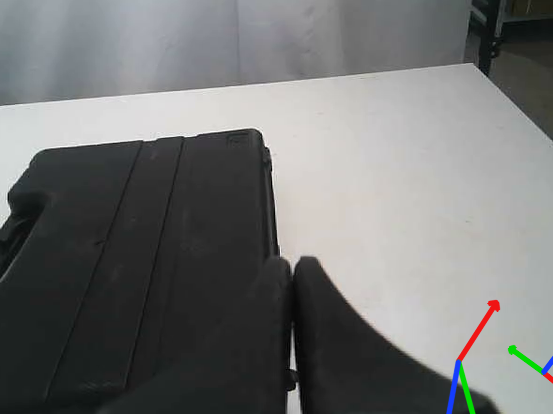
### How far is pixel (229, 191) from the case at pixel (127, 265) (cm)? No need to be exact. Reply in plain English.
Around 9 cm, point to point.

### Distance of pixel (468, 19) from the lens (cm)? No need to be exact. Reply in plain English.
69 cm or so.

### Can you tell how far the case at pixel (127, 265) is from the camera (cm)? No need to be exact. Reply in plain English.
Close to 30 cm.

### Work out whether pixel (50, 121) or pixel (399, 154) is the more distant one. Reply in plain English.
That would be pixel (50, 121).

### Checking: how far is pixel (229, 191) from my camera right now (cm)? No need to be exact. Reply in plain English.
It's 35 cm away.

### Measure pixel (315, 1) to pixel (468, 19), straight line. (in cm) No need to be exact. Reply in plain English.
About 23 cm.

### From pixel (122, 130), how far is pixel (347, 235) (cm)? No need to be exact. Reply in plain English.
Best guess: 32 cm.

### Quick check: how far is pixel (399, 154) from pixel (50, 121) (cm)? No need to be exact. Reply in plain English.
roughly 43 cm

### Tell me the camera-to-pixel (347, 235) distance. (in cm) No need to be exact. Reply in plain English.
I'd say 40 cm.

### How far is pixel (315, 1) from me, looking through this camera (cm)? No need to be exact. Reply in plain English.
66 cm, roughly.

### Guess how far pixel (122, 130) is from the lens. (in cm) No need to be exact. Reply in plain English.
That's 57 cm.

